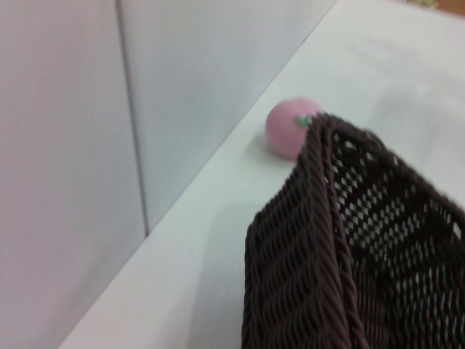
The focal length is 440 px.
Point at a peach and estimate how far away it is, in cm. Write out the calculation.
Position in the image: (289, 127)
Edges: (273, 151), (302, 98)
Size in the image = √((302 - 273)² + (151 - 98)²) = 60 px
True size ≈ 6.5 cm
Depth = focal length × true size / size in the image = 440 × 6.5 / 60 = 47.7 cm
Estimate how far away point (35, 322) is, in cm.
30.6
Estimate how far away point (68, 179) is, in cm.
28.2
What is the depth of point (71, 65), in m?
0.248
